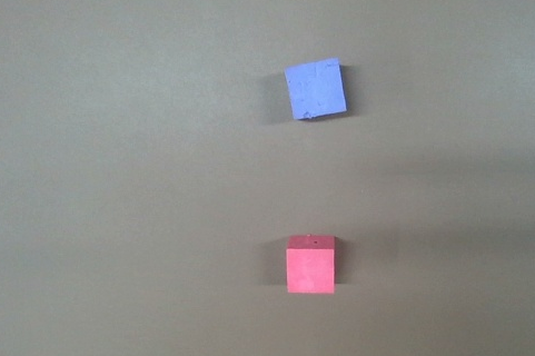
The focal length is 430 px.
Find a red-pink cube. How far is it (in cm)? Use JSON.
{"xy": [311, 263], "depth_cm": 54.1}
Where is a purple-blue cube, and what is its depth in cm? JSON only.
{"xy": [316, 88], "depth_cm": 48.8}
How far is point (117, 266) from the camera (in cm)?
61.2
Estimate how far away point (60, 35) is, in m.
0.540
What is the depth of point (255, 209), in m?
0.585
